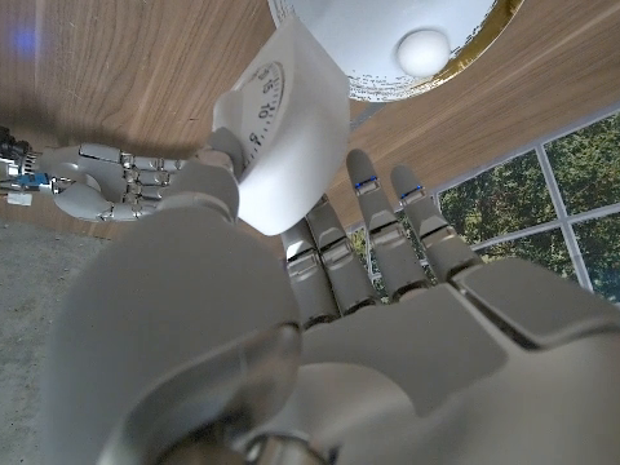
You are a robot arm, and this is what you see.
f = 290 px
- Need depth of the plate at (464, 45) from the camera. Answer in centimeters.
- Its depth is about 33 cm.
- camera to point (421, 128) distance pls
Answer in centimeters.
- Around 46 cm.
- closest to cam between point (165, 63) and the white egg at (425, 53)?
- That would be the white egg at (425, 53).
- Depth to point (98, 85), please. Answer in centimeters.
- I'd estimate 42 cm.
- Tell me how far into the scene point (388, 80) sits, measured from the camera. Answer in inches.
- Somewhere near 15 in.
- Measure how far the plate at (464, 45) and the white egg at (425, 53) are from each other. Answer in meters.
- About 0.06 m, straight-line.
